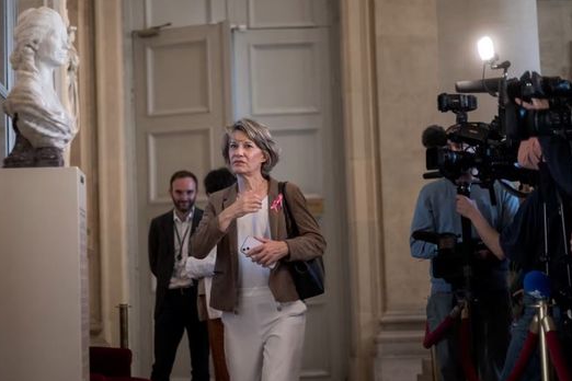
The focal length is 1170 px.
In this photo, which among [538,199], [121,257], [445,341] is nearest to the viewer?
[538,199]

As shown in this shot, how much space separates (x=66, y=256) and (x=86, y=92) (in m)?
4.89

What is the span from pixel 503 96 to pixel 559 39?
8363 millimetres

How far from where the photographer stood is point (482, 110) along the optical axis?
8.10 m

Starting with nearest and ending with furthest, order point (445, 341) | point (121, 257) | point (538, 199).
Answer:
1. point (538, 199)
2. point (445, 341)
3. point (121, 257)

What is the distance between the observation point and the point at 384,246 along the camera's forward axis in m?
9.69

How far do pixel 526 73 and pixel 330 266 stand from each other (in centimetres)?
586

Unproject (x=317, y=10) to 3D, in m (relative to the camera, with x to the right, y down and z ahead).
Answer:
(0.28, -1.59, 10.32)

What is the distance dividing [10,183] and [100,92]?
15.9 feet

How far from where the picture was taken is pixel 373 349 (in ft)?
31.4

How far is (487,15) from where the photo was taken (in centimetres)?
839

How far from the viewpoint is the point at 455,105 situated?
5.72 meters

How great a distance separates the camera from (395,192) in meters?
9.70

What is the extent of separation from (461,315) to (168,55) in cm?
515

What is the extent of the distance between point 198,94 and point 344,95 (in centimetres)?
126

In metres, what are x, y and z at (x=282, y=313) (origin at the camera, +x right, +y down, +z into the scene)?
(-0.02, 0.54, 5.09)

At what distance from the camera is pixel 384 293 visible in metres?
9.66

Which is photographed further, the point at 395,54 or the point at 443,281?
the point at 395,54

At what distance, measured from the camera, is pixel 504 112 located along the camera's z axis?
4.51 m

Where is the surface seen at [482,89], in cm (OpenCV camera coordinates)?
(90, -46, 535)

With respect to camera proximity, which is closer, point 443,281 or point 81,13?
point 443,281

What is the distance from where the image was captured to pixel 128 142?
10052mm
